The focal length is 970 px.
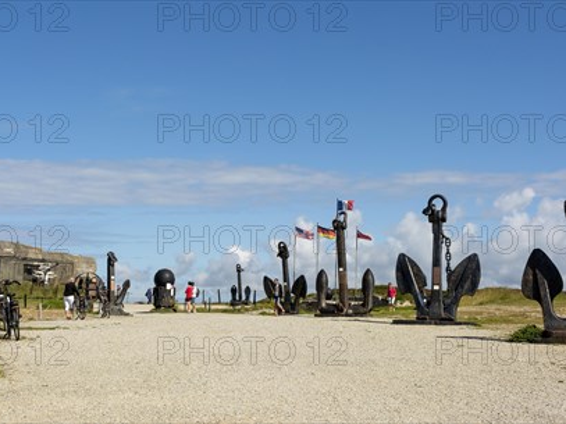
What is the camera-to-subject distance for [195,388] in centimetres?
1196

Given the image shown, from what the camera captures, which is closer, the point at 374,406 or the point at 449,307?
the point at 374,406

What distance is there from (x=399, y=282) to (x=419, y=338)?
5634mm

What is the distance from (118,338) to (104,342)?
3.86 ft

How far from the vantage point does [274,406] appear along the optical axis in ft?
34.0

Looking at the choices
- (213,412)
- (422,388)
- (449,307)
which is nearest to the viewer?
(213,412)

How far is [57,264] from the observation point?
5781 cm

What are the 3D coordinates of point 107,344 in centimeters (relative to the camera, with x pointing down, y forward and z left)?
(265, 1943, 352)

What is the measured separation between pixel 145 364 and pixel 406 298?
37.2 meters

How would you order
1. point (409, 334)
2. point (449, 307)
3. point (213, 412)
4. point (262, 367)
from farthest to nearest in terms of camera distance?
point (449, 307)
point (409, 334)
point (262, 367)
point (213, 412)

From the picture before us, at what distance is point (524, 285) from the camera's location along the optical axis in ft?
62.9

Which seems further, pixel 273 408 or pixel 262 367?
pixel 262 367

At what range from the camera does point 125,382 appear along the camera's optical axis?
41.7 feet

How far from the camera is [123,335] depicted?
21.9 metres

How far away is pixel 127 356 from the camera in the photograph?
16639mm

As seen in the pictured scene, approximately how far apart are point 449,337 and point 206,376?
8.91m

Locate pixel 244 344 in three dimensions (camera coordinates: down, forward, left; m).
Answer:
(2.62, 19.15, 0.77)

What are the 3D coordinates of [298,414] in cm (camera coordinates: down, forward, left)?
(206, 978, -16)

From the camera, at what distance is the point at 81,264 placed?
60546 millimetres

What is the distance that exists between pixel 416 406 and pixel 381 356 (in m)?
5.97

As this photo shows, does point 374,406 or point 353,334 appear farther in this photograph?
point 353,334

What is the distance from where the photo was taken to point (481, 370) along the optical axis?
45.7 feet

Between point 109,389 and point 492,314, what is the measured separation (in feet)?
76.2
